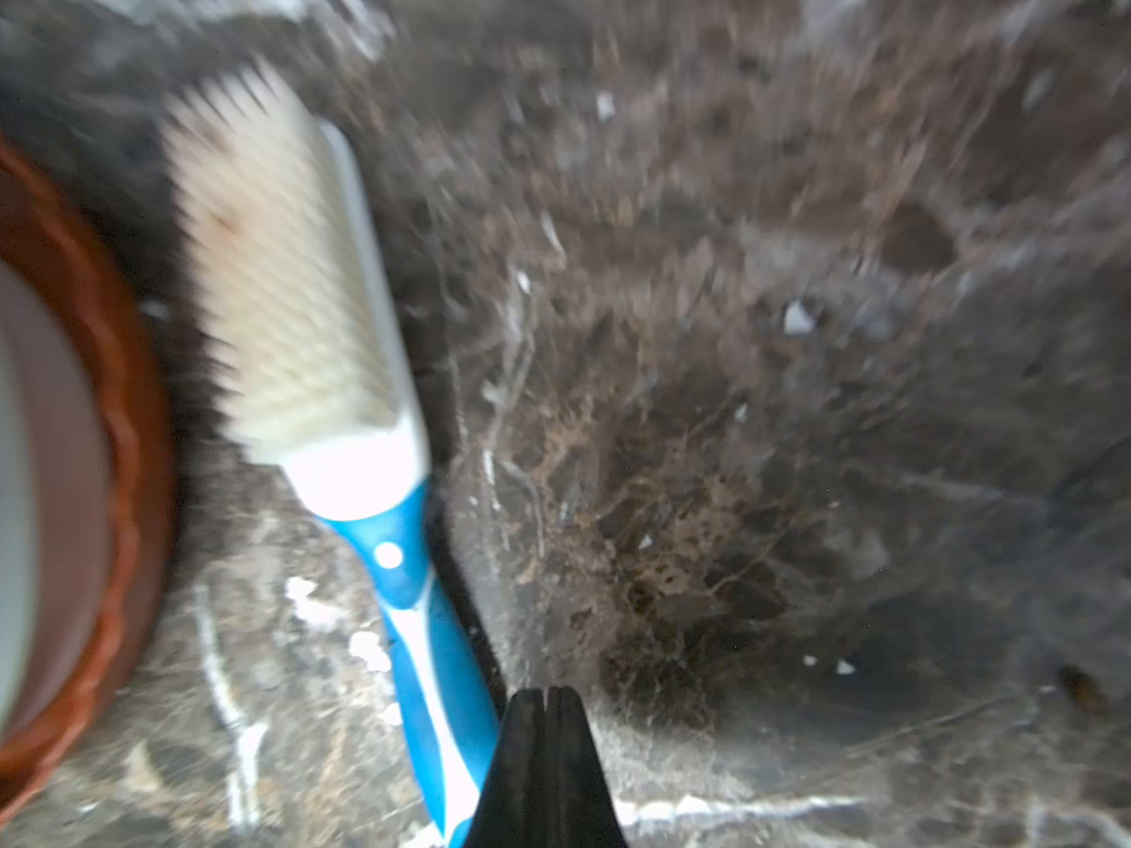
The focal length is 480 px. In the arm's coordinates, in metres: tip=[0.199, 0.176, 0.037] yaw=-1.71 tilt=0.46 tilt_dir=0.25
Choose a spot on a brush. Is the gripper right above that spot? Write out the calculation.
Brush: pixel (321, 410)
Spot straight below the gripper: (562, 636)
Error right in the picture ≈ -0.052 m
Error up in the picture ≈ 0.055 m
Picture right, in the arm's axes = (cos(yaw), sin(yaw)) = (cos(-1.71), sin(-1.71)) = (-0.139, -0.990)
Picture up, in the arm's axes = (-sin(yaw), cos(yaw)) = (0.990, -0.139)
Move = error right × picture right + error up × picture up = -0.052 × (-0.139, -0.990) + 0.055 × (0.990, -0.139) = (0.062, 0.044) m
Goal = tip + move = (0.199, 0.176) + (0.062, 0.044) = (0.261, 0.220) m
Length of the move = √(0.062² + 0.044²) = 0.076 m
Lined up (within 0.02 m)? 0.076 ≥ 0.02, so no
